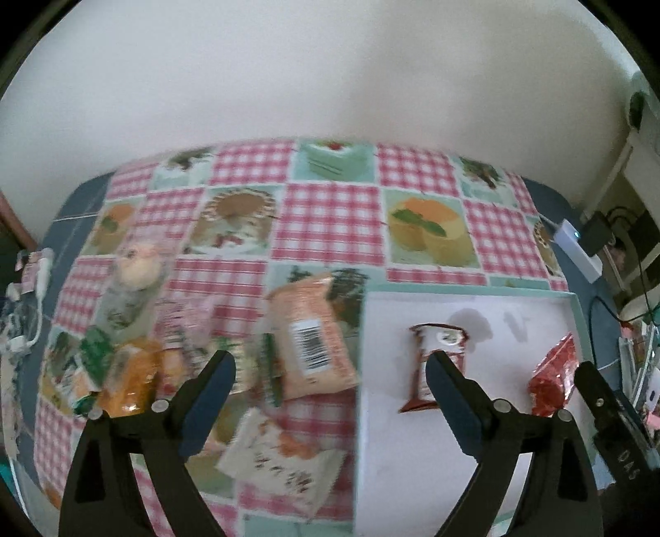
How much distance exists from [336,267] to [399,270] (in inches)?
2.59

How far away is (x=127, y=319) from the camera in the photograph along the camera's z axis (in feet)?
0.746

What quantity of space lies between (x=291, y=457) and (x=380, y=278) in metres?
0.186

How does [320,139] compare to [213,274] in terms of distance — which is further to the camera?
[320,139]

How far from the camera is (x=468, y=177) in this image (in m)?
0.329

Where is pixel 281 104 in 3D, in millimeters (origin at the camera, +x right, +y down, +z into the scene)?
(-75, -283, 322)

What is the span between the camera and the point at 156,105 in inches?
11.59

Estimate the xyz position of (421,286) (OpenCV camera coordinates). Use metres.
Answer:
(0.084, 0.002, 0.220)

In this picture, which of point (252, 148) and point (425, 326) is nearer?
point (425, 326)

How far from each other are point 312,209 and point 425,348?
0.205m

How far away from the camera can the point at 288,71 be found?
27.5 cm

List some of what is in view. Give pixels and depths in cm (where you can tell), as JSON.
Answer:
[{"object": "barcode", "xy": [309, 331], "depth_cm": 18.7}, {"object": "small brown-red packet", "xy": [437, 339], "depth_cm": 19.4}, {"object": "red foil packet", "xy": [553, 380]}, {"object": "white packet", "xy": [285, 459], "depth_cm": 15.6}]

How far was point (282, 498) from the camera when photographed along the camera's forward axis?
0.499ft

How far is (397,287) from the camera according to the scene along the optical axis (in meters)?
0.221

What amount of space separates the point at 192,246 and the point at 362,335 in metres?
0.226

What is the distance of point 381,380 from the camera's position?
20.3 centimetres

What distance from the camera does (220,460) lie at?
0.504 feet

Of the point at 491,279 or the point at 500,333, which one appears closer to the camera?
the point at 500,333
